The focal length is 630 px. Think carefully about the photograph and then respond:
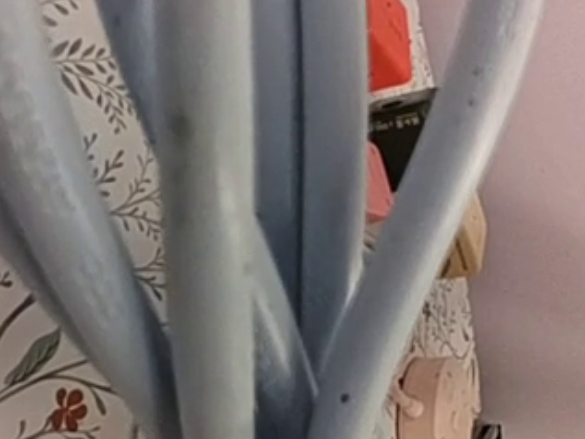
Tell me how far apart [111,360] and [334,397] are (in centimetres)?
2.3

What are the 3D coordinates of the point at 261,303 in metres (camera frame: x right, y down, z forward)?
(-0.003, 0.008, 0.059)

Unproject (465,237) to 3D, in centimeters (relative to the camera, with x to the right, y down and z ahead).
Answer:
(12.5, 1.3, 44.1)

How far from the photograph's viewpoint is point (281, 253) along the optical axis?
0.06 metres

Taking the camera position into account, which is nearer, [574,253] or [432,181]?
[432,181]

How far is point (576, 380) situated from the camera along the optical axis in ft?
2.12

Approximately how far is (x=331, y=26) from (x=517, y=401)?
27.91 inches

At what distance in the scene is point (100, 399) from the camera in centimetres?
20.2

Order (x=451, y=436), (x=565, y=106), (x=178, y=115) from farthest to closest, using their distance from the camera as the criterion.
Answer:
(x=565, y=106) > (x=451, y=436) > (x=178, y=115)

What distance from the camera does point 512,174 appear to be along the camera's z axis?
0.67 meters

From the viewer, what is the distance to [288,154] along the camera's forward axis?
6.2cm

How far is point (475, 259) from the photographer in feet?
1.48

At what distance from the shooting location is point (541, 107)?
646 mm

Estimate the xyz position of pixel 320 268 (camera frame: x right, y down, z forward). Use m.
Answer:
(0.003, 0.005, 0.065)

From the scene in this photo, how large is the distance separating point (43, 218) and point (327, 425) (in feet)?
0.11

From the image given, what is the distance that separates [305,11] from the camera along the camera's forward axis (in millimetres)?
58

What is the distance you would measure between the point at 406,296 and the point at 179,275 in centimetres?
2.2

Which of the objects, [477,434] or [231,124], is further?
[477,434]

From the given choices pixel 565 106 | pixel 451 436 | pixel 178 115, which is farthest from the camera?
pixel 565 106

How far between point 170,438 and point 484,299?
2.214 ft

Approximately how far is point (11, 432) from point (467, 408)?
19.16 inches

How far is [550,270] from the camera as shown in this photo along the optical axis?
0.65m
